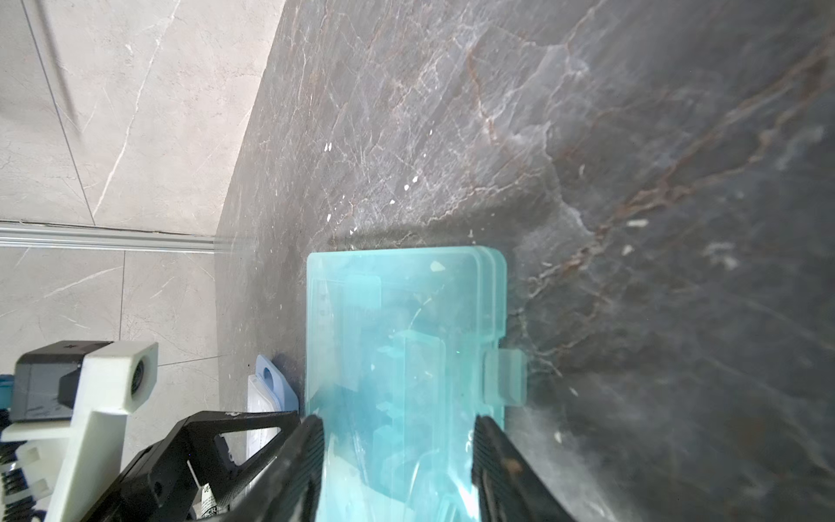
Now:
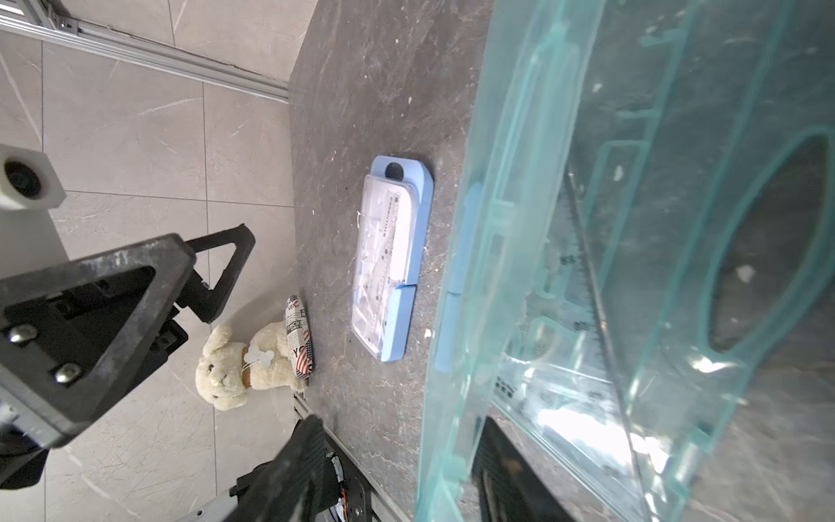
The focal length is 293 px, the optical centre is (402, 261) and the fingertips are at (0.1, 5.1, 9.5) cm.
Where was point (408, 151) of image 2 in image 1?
[282, 353]
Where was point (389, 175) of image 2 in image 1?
[265, 376]
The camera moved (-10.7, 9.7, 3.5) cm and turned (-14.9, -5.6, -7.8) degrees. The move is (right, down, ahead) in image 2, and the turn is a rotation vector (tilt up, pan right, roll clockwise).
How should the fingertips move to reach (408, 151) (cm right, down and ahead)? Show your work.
Same point in image 1: (282, 353)
Lens distortion: small, but non-square pixels can throw off triangulation
Estimated depth ≈ 29.8 cm
Right of the camera ≈ 0.6 cm
Down from the camera ≈ -10.4 cm
Offset = (right, down, depth) - fingertips = (0.6, -10.4, 29.8) - (0.1, 5.1, 9.5) = (0.5, -15.5, 20.3) cm
Between the fingers? no
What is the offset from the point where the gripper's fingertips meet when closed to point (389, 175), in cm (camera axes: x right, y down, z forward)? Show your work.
Same point in image 1: (265, 376)
Lens distortion: small, but non-square pixels can throw off triangulation
Estimated depth ≈ 31.3 cm
Right of the camera ≈ -1.4 cm
Down from the camera ≈ -8.6 cm
Offset = (right, down, depth) - fingertips = (-1.4, -8.6, 31.3) - (0.1, 5.1, 9.5) = (-1.5, -13.7, 21.8) cm
Between the fingers? no
